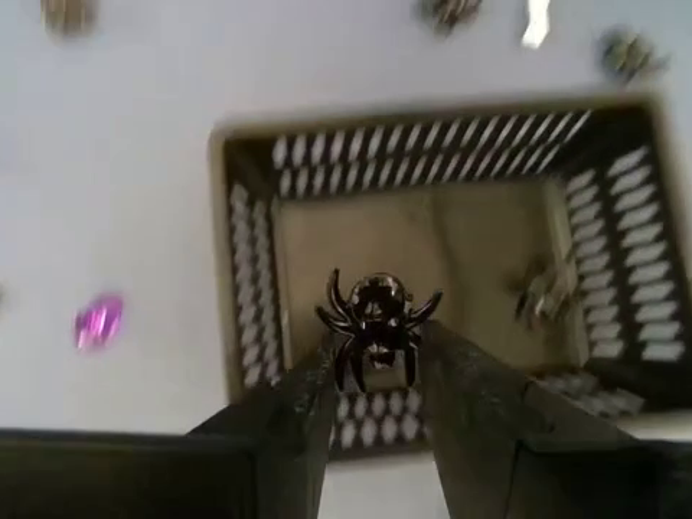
**Could you estimate how much farther point <408, 276> is from the camera than point <541, 101>? Tell me briefly.**
About 4.0 centimeters further away.

**What's the camera's distance to the black basket @ <606, 260>? Tell me briefly.**
Somewhere near 18.7 centimeters.

**Does point <382, 87> or point <258, 214> sit farther from the camera? Answer in a sentence.**
The farther one is point <382, 87>.

**What's the z-distance of point <544, 49> from the camera? Answer in a sentence.**
That's 22.2 centimeters.

**How far do you reckon the black basket @ <606, 260> is from point <258, 214>? Tell me briefly.**
Looks like 13.7 centimeters.

**What's the distance from my viewpoint to point <542, 289>? Answer in a sentence.**
It's about 20.3 centimeters away.

